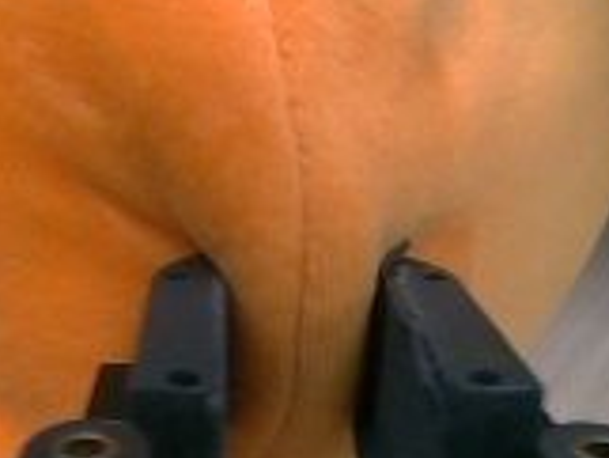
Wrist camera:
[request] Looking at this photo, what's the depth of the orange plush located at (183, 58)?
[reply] 8.2 cm.
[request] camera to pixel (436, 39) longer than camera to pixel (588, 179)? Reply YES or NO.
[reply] NO.
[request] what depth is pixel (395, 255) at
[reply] 9.6 cm.
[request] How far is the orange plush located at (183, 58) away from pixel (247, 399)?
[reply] 3.9 cm.
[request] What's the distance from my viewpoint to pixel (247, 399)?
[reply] 9.4 cm.
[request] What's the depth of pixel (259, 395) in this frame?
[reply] 9.3 cm.
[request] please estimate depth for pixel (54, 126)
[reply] 8.8 cm.
